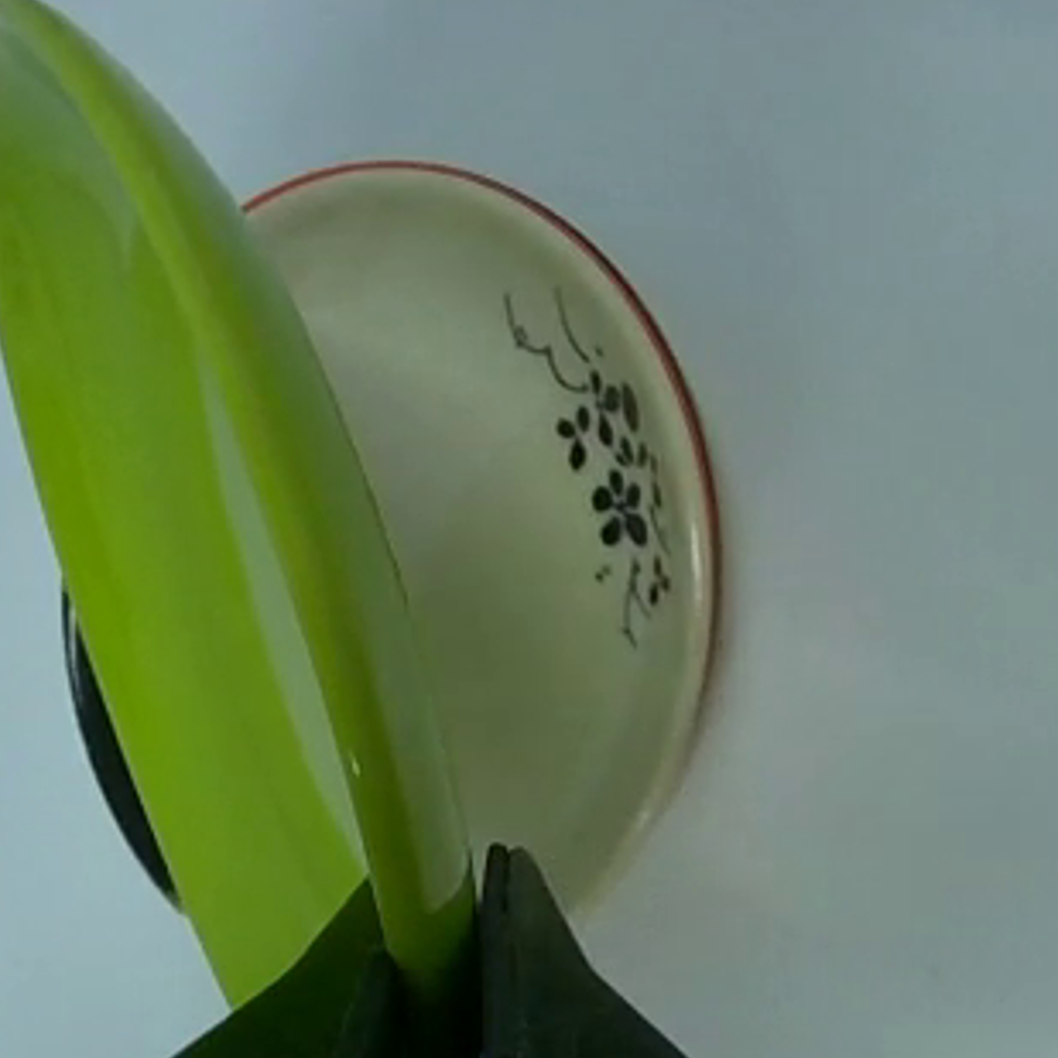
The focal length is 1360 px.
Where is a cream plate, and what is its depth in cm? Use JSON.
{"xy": [505, 371], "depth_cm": 25.3}
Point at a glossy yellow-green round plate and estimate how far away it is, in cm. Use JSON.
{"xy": [193, 457], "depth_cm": 19.1}
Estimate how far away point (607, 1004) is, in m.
0.099
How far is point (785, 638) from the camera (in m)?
0.237
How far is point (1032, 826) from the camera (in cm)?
21.9
